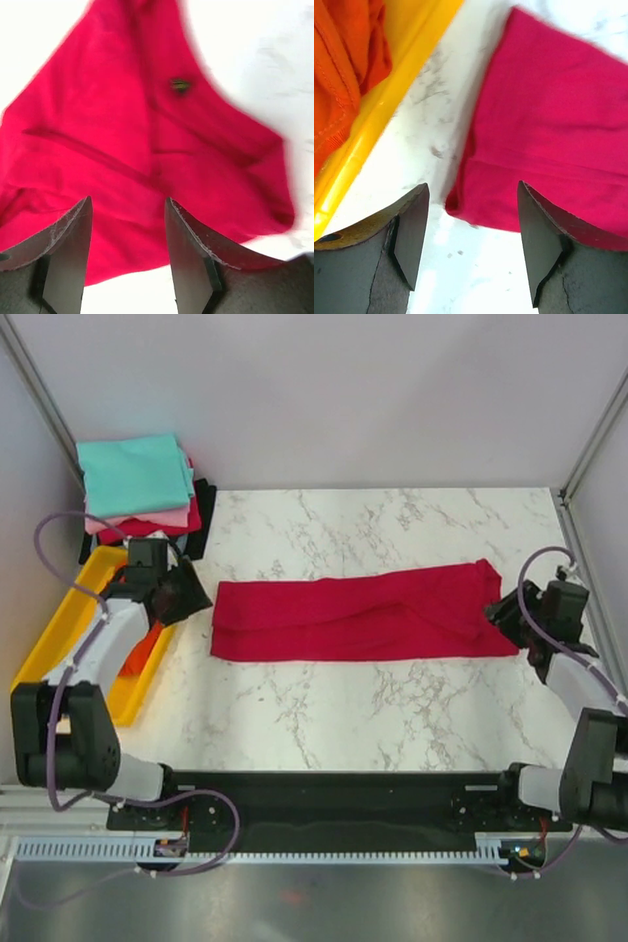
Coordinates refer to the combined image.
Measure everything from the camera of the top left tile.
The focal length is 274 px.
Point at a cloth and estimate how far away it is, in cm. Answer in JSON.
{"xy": [118, 153], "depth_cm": 23.7}
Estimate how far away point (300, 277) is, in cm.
3.6
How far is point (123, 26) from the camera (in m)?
0.22
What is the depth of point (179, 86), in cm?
20.2
